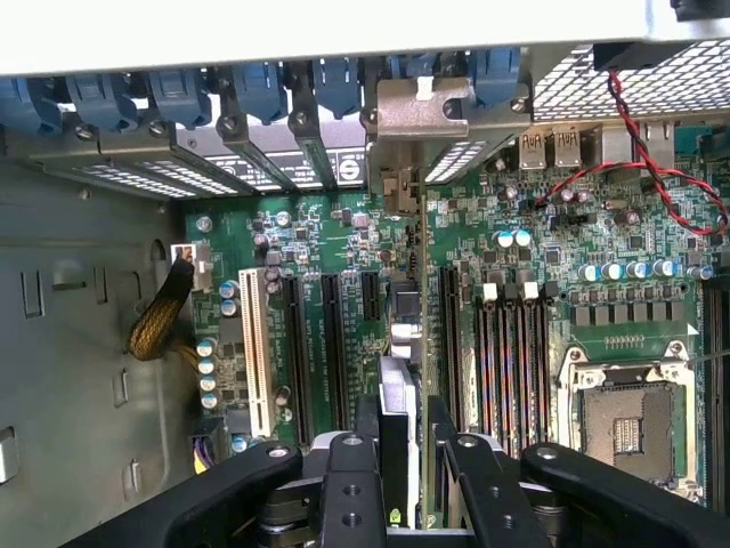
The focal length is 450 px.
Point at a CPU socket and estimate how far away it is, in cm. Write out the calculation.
Location: (621, 428)
Edge pixels: (558, 426), (695, 419)
Size in the image = sqrt((695 - 558)**2 + (426 - 419)**2) = 137 px
Physical size ~ 7.5 cm
Distance from the camera = focal length * physical size / size in the image = 450 * 7.5 / 137 = 24.6 cm
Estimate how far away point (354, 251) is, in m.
0.236
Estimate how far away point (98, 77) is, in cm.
10.8
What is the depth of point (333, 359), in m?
0.235
